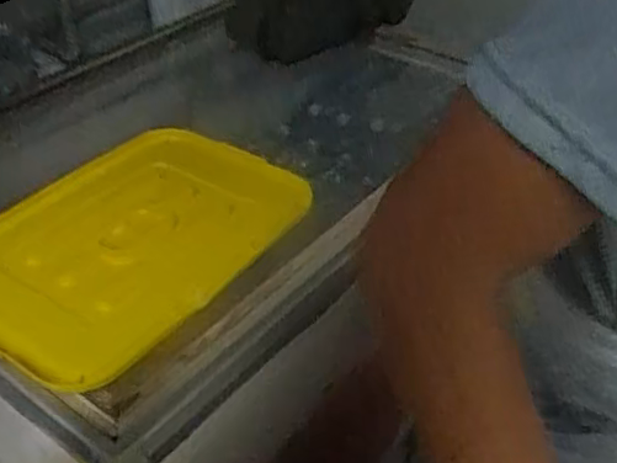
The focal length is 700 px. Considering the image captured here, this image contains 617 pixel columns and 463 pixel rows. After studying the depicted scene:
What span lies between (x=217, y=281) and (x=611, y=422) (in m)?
0.435

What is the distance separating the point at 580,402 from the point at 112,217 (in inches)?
23.03

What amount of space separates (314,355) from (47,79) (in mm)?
812

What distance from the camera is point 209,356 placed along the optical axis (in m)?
0.712

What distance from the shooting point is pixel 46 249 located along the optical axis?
813 mm

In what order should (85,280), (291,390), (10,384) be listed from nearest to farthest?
(10,384) → (85,280) → (291,390)

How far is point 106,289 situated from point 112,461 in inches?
8.66

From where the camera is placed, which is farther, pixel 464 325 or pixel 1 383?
pixel 464 325

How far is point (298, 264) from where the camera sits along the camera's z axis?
2.597 feet

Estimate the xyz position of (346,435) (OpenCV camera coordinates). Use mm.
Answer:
(50, 265, 905)

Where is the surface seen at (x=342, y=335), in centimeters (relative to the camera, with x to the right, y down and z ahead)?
(4.1, 12.5, 83.3)

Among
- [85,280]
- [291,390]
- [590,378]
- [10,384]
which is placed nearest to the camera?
[590,378]

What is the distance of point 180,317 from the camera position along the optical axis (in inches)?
29.39

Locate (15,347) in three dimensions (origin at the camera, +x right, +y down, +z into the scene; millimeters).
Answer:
(-293, 116, 707)

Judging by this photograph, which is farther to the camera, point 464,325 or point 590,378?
point 464,325

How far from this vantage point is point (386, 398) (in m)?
0.893

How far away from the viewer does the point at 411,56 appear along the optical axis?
119.9 centimetres

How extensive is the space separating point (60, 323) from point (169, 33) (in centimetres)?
79.0

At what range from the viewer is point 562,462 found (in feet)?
1.777

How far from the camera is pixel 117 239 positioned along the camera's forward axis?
82.4 cm

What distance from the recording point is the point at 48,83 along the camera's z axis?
4.315ft

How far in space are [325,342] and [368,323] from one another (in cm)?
5.7
